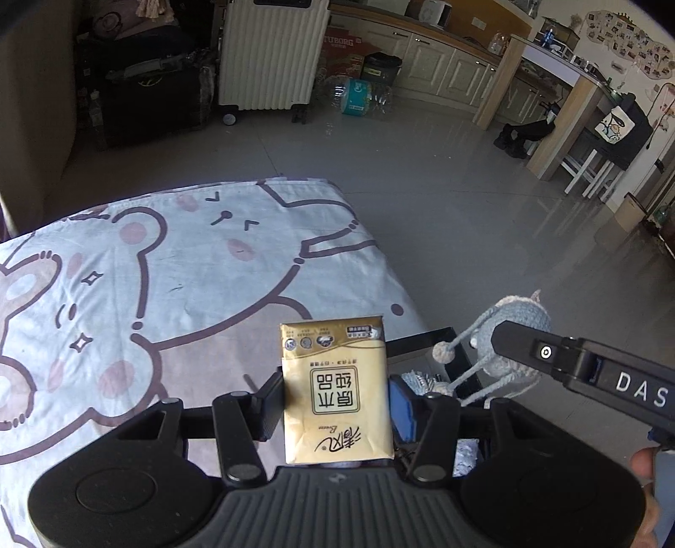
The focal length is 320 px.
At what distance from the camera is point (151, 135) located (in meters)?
0.796

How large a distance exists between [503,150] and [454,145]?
0.488 metres

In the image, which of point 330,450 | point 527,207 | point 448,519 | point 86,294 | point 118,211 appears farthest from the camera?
point 527,207

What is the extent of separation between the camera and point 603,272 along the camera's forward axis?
1.055m

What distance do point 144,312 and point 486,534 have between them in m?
0.387

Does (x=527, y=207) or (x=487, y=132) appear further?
(x=487, y=132)

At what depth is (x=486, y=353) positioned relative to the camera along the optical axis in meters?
0.162

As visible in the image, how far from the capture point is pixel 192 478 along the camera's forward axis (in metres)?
0.056

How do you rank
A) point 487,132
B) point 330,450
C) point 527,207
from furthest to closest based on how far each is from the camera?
1. point 487,132
2. point 527,207
3. point 330,450

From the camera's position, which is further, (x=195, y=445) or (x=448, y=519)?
(x=195, y=445)

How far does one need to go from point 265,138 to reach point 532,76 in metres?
2.290

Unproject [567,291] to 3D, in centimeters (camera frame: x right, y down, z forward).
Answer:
(78.4, -5.7, 86.1)

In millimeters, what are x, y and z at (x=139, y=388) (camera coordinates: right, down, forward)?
(-210, 84, 279)

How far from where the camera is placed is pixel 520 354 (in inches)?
5.14

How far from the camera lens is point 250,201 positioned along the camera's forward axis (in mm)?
470

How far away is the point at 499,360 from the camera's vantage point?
0.155 meters

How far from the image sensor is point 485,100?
1507 mm

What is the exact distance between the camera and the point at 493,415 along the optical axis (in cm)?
8.3

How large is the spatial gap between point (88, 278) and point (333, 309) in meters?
0.344

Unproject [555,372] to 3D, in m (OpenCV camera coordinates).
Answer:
(0.091, 0.027, 0.106)

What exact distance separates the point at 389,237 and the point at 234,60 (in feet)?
2.626

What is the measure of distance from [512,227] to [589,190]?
129.9cm
